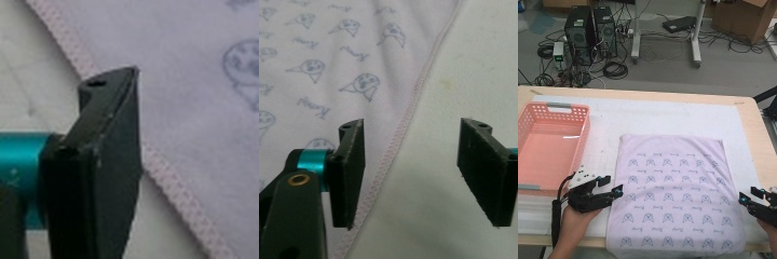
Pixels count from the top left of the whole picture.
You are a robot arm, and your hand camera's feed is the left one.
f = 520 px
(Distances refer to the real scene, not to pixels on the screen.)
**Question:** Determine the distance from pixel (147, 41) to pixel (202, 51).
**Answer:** 18 mm

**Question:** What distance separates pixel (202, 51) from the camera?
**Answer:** 170 mm

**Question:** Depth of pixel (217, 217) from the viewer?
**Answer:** 134 mm

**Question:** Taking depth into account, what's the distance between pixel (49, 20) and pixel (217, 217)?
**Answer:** 80 mm

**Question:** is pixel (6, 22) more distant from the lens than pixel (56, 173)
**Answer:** yes

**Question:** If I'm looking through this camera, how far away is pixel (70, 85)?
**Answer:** 153 mm

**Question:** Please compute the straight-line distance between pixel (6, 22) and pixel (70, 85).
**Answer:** 31 mm

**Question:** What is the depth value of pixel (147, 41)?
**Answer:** 169 mm

